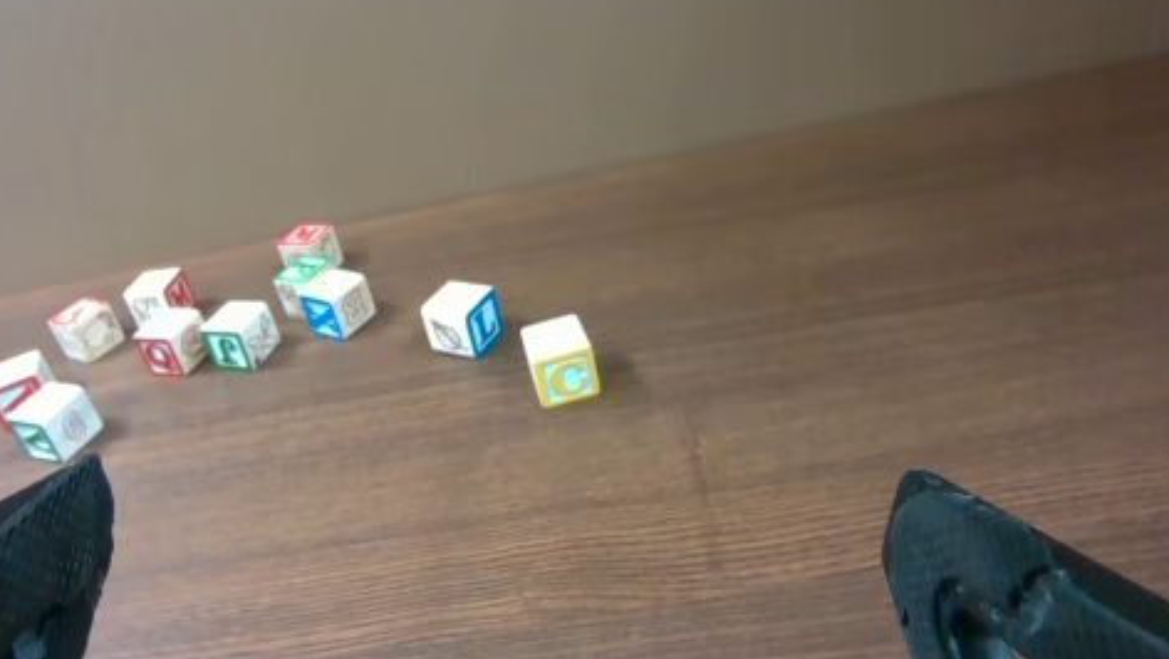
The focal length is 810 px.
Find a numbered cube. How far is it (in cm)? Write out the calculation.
Pixel: (461, 313)
Opposite edges: (421, 313), (502, 324)
Size in pixels = √((502 - 421)² + (324 - 313)²) = 82 px
Actual size ≈ 4.5 cm
Distance from the camera = focal length · actual size / size in pixels = 810 · 4.5 / 82 = 44.5 cm
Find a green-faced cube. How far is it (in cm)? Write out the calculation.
Pixel: (241, 335)
Opposite edges: (208, 349), (274, 322)
Size in pixels = √((274 - 208)² + (349 - 322)²) = 71 px
Actual size ≈ 4.1 cm
Distance from the camera = focal length · actual size / size in pixels = 810 · 4.1 / 71 = 46.8 cm
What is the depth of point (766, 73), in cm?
60.4
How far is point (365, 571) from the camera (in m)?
0.327
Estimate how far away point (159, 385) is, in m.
0.486
